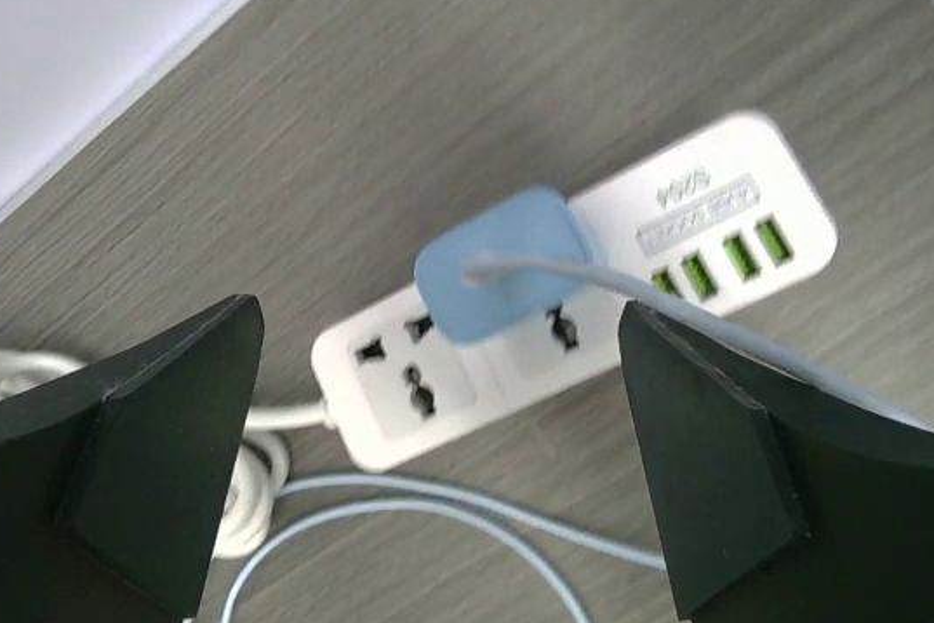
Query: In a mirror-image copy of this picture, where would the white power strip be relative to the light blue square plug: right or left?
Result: left
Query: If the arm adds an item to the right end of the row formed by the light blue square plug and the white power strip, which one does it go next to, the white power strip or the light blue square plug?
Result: the white power strip
